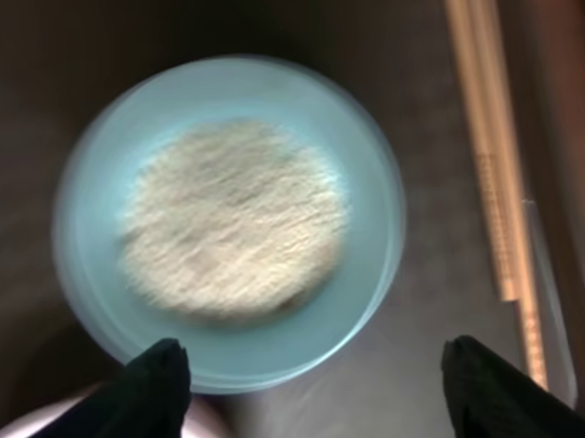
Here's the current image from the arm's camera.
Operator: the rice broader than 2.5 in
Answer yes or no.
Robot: Yes.
